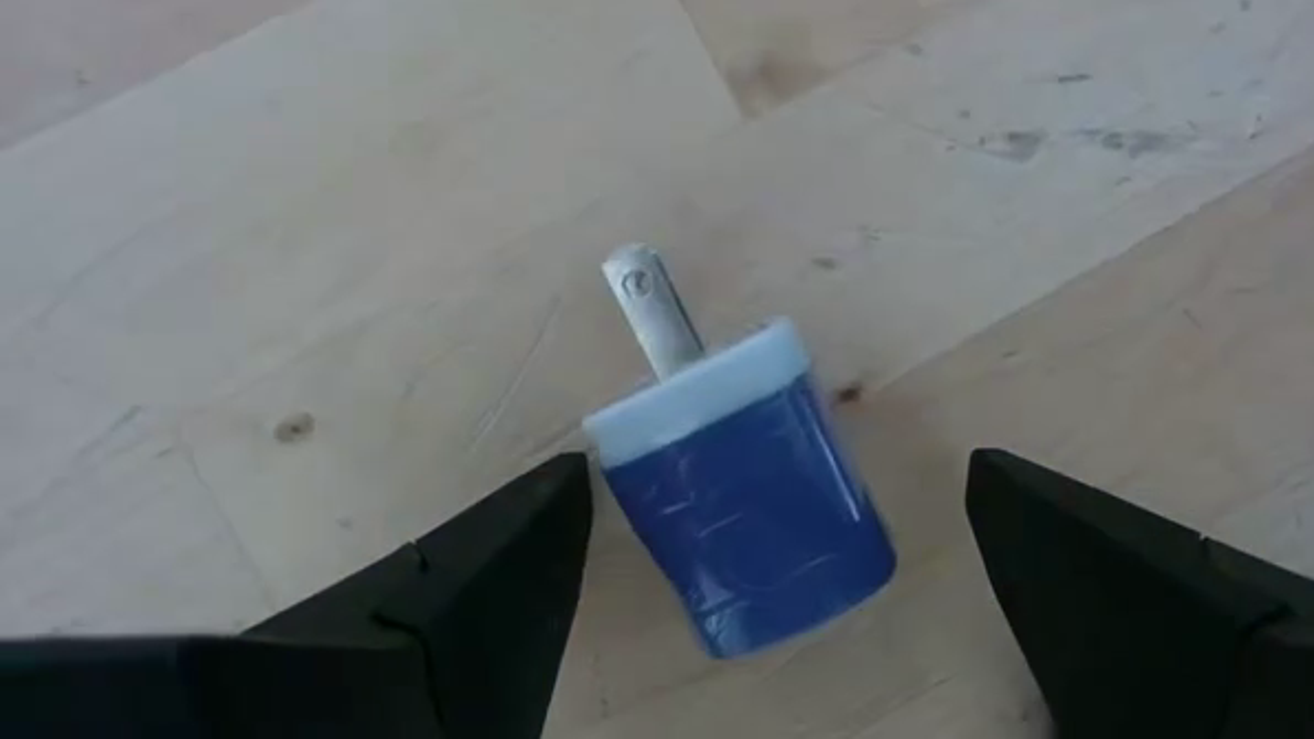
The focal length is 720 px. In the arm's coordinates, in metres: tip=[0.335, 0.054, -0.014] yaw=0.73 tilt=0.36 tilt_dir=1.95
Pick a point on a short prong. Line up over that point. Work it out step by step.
Short prong: at (653, 312)
Spot straight below the gripper: (777, 473)
Offset right in the picture ≈ -0.020 m
Offset up in the picture ≈ 0.024 m
Picture right, in the arm's axes = (cos(yaw), sin(yaw)) = (cos(0.73), sin(0.73)) = (0.745, 0.667)
Picture up, in the arm's axes = (-sin(yaw), cos(yaw)) = (-0.667, 0.745)
Move = offset right × picture right + offset up × picture up = -0.020 × (0.745, 0.667) + 0.024 × (-0.667, 0.745) = (-0.031, 0.005) m
New position = tip + move = (0.335, 0.054) + (-0.031, 0.005) = (0.304, 0.059) m
Length of the move = √((-0.031)² + 0.005²) = 0.031 m
Lined up before the move (within 0.02 m)? 0.031 ≥ 0.02, so no
